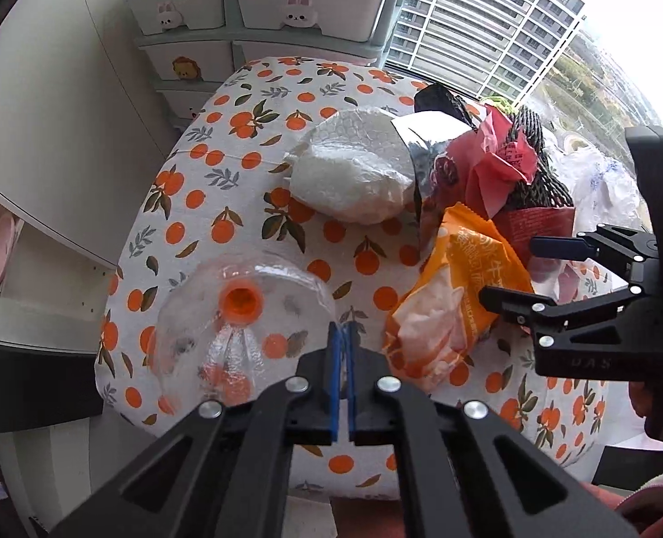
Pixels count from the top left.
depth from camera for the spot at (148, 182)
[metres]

0.846 m

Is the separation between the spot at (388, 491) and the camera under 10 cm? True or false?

False

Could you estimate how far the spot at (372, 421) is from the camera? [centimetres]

7.0 cm

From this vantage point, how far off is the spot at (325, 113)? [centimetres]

28.1 cm

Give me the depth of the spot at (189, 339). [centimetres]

14.3 cm

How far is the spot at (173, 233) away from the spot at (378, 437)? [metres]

0.240 m

